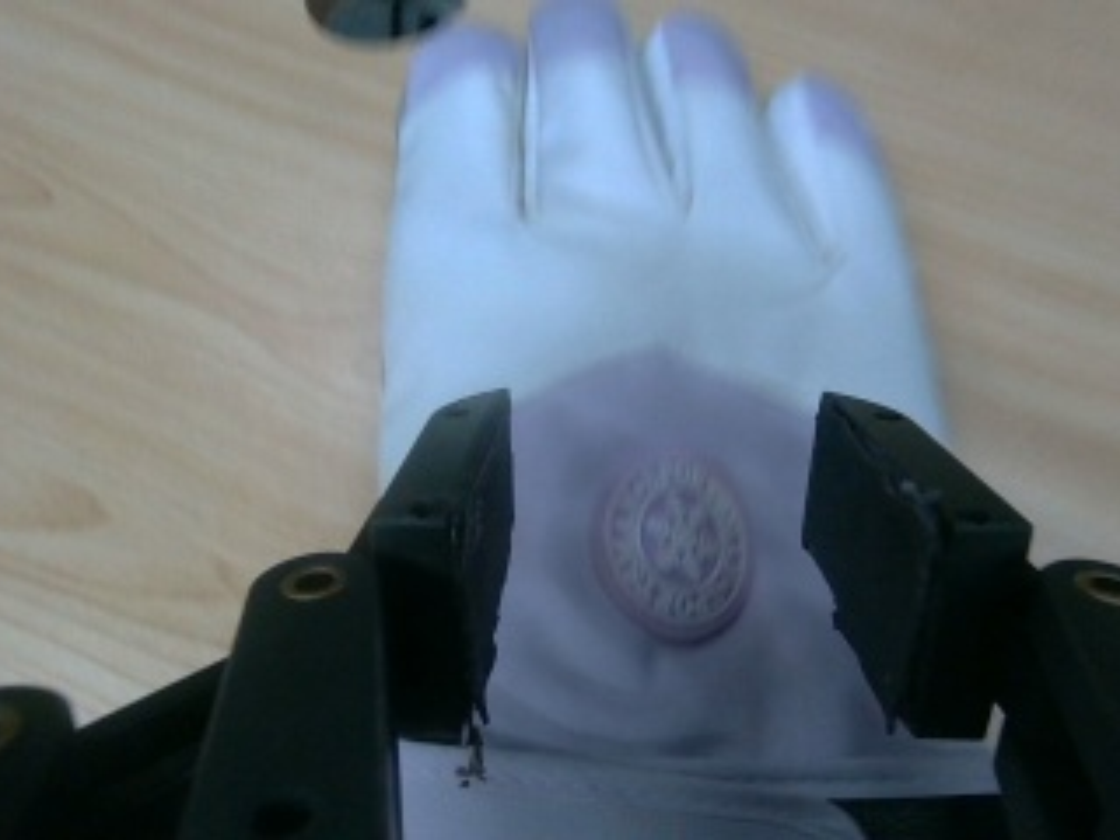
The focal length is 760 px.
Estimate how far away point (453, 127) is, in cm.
16.0
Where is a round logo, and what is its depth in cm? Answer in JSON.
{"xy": [656, 589], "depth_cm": 10.1}
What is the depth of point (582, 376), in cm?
11.3
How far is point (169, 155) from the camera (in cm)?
20.0
